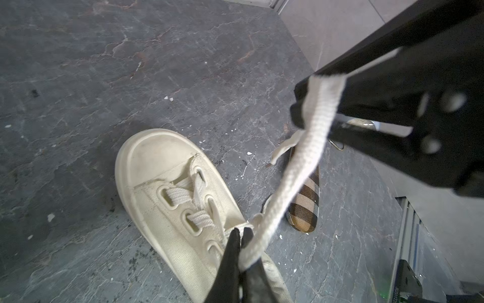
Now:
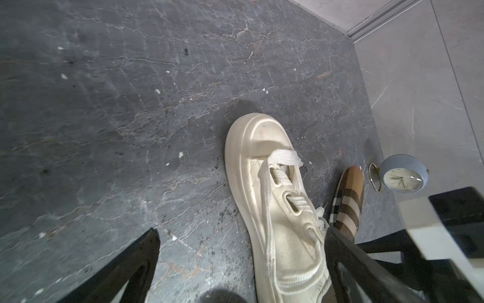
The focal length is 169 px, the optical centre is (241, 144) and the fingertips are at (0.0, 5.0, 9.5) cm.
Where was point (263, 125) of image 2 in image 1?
[143, 145]
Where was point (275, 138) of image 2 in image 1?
[162, 153]
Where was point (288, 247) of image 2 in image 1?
[197, 277]
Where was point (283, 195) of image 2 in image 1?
[182, 216]
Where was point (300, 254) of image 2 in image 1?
[207, 281]
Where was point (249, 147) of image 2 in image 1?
[128, 177]
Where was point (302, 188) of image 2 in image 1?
[218, 193]
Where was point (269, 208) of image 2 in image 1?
[167, 239]
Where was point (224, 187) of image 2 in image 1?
[130, 228]
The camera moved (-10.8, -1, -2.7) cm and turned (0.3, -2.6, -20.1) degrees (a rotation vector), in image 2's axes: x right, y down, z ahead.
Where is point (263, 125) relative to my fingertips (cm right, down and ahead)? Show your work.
Match in image 1: (143, 145)
Lens distortion: small
With the camera's turn undone = (143, 145) rotated by (-0.3, 2.6, 20.1) degrees = (158, 114)
Parallax in x = 158 - 263 = -105 px
Pixels from centre = 158 - 241 = -83 px
Depth = (focal length · move right - pixels from centre · move ahead) / parallax = (169 · (-10.8) - (-83) · (-2.7)) / (-105) = (-1825.2 - 224.1) / (-105) = -2049.3 / (-105) = 19.5 cm
Right of the camera ≈ 2.6 cm
Down from the camera ≈ -2.0 cm
From the fingertips = (right, down, depth) - fingertips = (2.6, -2.0, 19.5) - (0.0, 5.0, 9.5) = (2.6, -7.0, 10.0) cm
Between the fingers? no
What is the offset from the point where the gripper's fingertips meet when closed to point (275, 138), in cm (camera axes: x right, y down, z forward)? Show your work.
Match in image 1: (162, 153)
Lens distortion: small
With the camera's turn undone = (162, 153) rotated by (-0.3, 2.6, 20.1) degrees = (173, 128)
Parallax in x = 173 - 275 = -102 px
Pixels from centre = 173 - 241 = -68 px
Depth = (focal length · move right - pixels from centre · move ahead) / parallax = (169 · (-10.8) - (-68) · (-2.7)) / (-102) = (-1825.2 - 183.6) / (-102) = -2008.8 / (-102) = 19.7 cm
Right of the camera = (x - centre x) · depth / focal length = (275 - 241) · 19.7 / 169 = 4.0 cm
Down from the camera = (y - centre y) · depth / focal length = (138 - 144) · 19.7 / 169 = -0.7 cm
From the fingertips = (right, down, depth) - fingertips = (4.0, -0.7, 19.7) - (0.0, 5.0, 9.5) = (4.0, -5.7, 10.2) cm
Between the fingers? no
